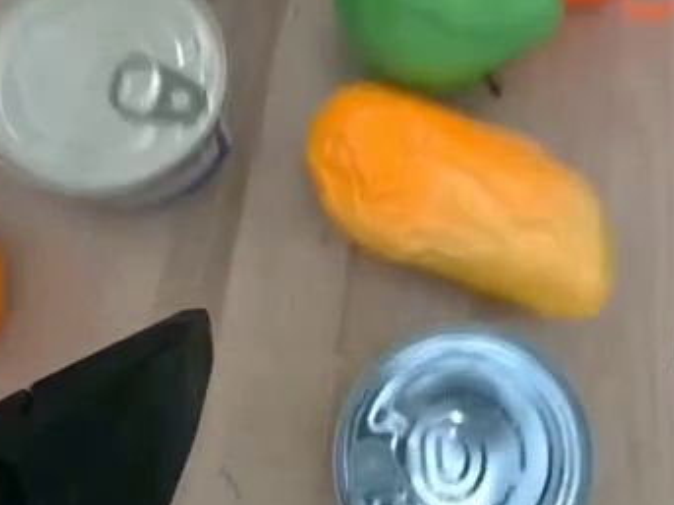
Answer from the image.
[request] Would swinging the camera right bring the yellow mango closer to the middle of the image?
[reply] yes
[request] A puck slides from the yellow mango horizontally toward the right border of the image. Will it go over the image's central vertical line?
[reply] no
